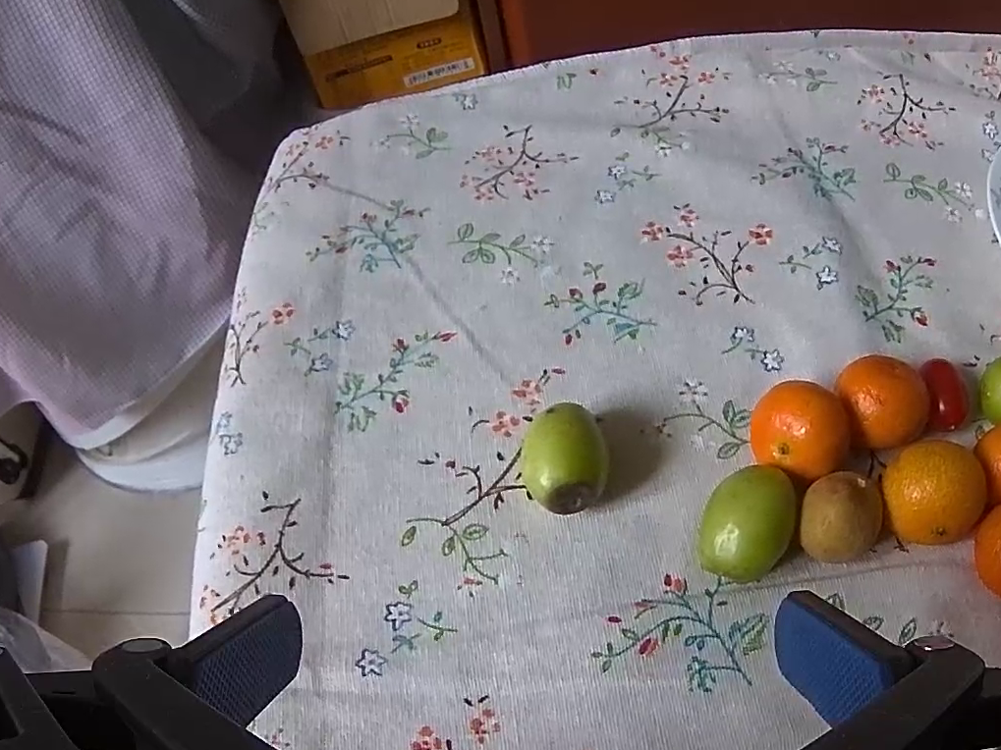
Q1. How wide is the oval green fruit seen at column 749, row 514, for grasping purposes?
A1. The oval green fruit seen at column 749, row 514: about 1.1 inches.

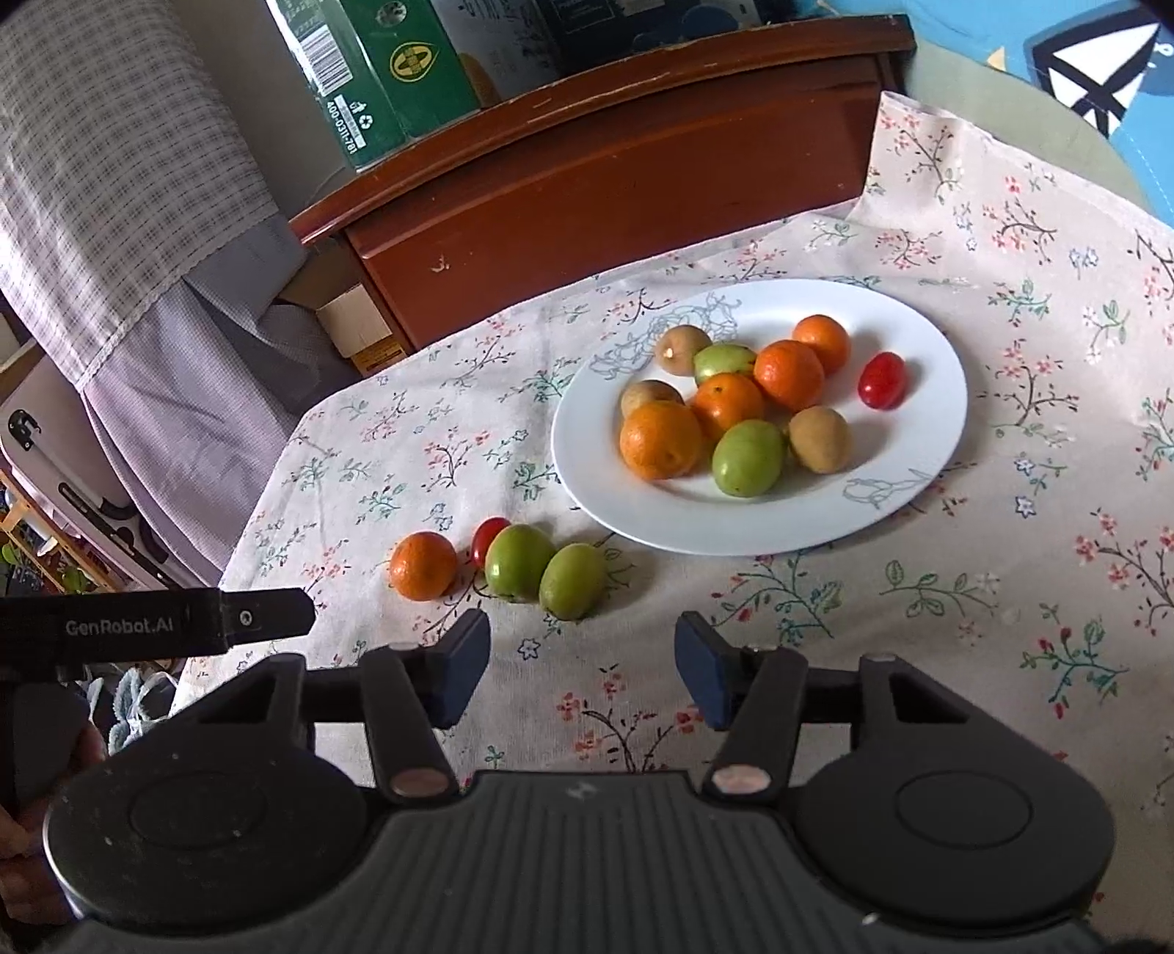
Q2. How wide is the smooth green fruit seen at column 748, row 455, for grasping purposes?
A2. The smooth green fruit seen at column 748, row 455: about 1.1 inches.

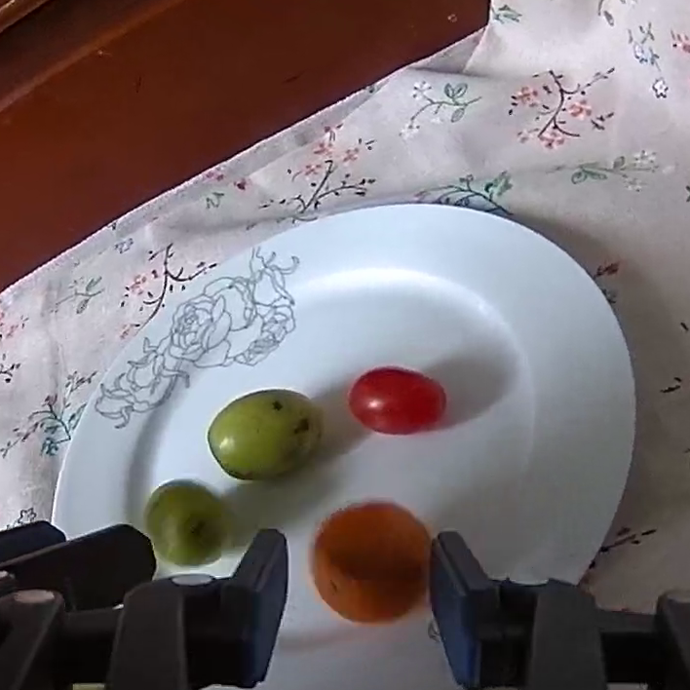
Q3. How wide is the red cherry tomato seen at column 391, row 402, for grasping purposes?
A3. The red cherry tomato seen at column 391, row 402: about 0.8 inches.

